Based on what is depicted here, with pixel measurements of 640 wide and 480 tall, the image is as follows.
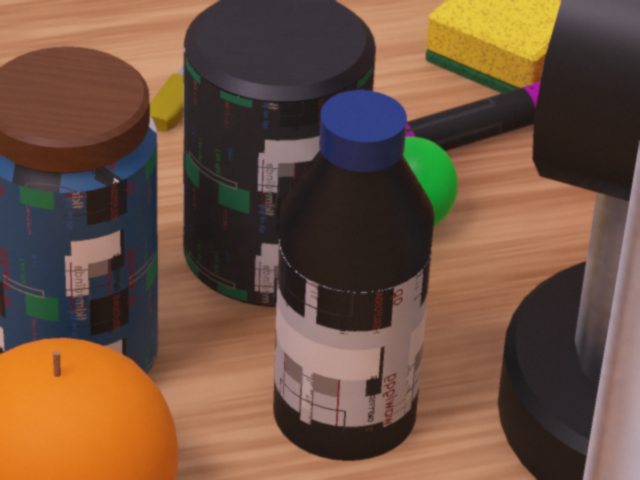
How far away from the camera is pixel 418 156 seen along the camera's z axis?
3.177 feet

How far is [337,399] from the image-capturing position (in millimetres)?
867

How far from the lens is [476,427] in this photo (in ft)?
2.965

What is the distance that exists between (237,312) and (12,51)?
0.205 m

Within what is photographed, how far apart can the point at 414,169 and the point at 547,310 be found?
0.096m

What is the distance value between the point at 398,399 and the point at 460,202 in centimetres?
15.5

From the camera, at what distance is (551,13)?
3.524ft

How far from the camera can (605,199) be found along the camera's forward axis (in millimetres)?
830

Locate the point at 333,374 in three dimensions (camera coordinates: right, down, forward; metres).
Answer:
(0.005, 0.049, 0.860)

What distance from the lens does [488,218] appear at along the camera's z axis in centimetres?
100.1

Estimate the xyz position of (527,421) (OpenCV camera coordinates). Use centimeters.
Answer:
(7.6, 6.7, 87.0)

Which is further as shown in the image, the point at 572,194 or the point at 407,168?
the point at 572,194

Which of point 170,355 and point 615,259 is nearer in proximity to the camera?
point 615,259

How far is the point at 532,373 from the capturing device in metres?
0.877

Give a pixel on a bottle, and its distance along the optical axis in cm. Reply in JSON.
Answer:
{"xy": [352, 286], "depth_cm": 83.2}

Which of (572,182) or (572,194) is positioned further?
(572,194)

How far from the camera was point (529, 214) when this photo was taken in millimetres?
1005

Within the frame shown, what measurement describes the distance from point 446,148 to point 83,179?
0.241m

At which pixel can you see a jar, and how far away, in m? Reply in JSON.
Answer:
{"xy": [78, 203], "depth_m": 0.834}
